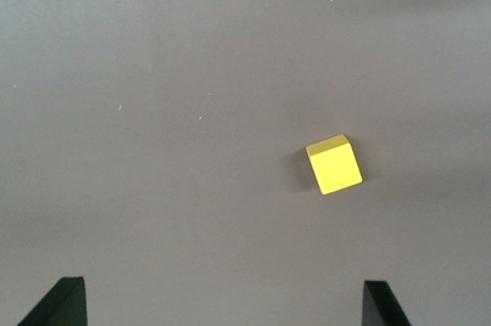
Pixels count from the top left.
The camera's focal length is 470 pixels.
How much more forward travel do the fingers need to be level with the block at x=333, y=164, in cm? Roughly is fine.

That'd be 38 cm.

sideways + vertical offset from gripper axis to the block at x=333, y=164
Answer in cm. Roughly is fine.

The gripper should go 10 cm to the right and 3 cm down.

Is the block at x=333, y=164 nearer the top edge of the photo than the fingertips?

Yes.

